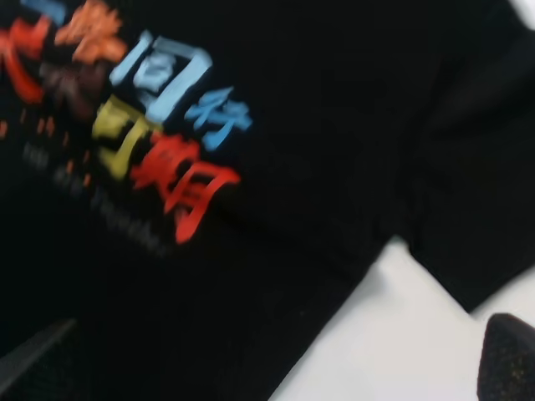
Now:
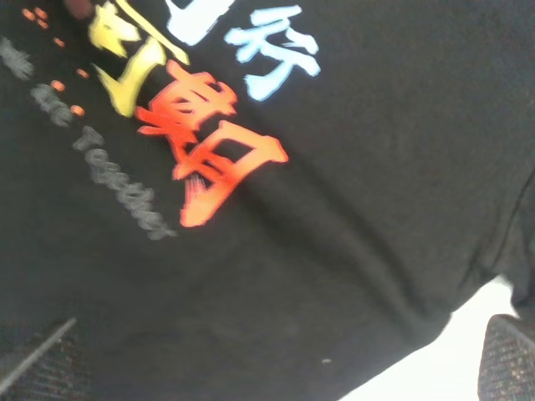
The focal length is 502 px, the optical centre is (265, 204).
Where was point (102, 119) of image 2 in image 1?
[108, 182]
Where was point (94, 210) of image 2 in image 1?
[110, 246]
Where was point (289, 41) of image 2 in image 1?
[229, 108]
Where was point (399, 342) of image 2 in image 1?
[344, 290]
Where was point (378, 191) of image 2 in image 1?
[305, 190]
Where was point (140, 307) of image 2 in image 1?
[155, 308]
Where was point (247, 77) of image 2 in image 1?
[203, 135]
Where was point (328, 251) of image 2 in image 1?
[281, 237]
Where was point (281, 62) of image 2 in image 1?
[223, 122]
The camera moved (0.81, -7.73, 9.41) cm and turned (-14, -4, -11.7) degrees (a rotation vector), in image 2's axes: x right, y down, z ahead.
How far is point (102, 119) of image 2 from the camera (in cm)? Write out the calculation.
Same point in image 1: (108, 182)
Lens distortion: small
Corrected for the turn = (108, 182) rotated by (14, 4, 11.7) degrees = (160, 28)
Disparity in y = 28 - 119 = -91 px
Pixels from centre = 28 - 204 = -176 px
Depth = (focal length * move down - pixels from centre * move ahead) / disparity = (502 * (-7.73) - (-176) * 9.41) / (-91) = (-3880.46 - (-1656.16)) / (-91) = -2224.3 / (-91) = 24.4 cm
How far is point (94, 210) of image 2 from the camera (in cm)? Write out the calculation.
Same point in image 1: (110, 246)
Lens distortion: small
Corrected for the turn = (110, 246) rotated by (14, 4, 11.7) degrees = (153, 95)
Disparity in y = 95 - 210 = -115 px
Pixels from centre = 95 - 204 = -109 px
Depth = (focal length * move down - pixels from centre * move ahead) / disparity = (502 * (-7.73) - (-109) * 9.41) / (-115) = (-3880.46 - (-1025.69)) / (-115) = -2854.77 / (-115) = 24.8 cm
